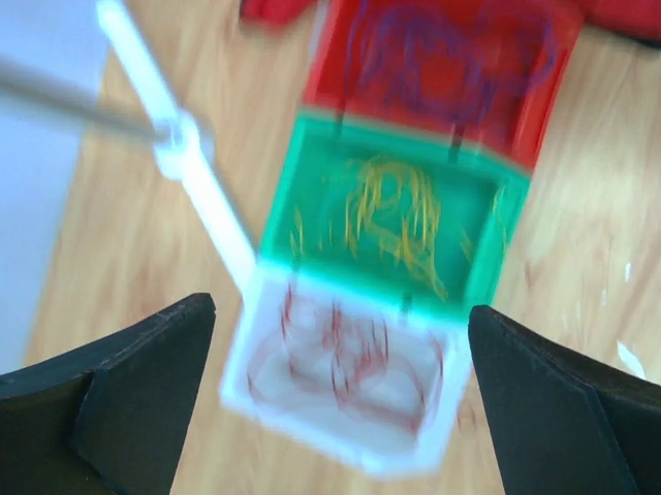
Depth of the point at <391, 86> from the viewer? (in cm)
39.2 centimetres from the camera.
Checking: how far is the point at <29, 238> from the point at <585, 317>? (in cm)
I get 56.4 centimetres.
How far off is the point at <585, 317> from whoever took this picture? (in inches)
Close to 13.6 inches.
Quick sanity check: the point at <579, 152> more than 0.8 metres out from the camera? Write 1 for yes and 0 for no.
0
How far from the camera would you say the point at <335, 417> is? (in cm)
Close to 36.5 centimetres.
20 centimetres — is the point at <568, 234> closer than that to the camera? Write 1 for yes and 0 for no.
0
